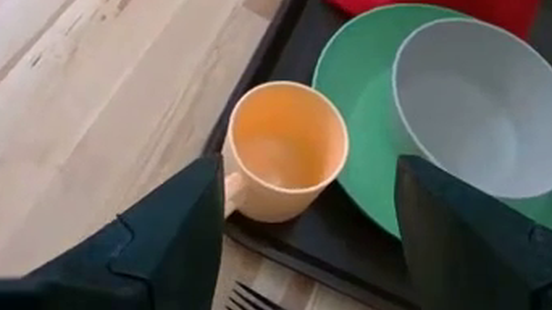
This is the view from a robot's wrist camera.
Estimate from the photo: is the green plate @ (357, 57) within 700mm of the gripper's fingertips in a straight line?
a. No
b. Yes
b
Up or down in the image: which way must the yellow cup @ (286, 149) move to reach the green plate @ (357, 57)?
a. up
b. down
a
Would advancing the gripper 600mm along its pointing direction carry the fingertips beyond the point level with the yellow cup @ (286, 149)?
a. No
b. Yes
b
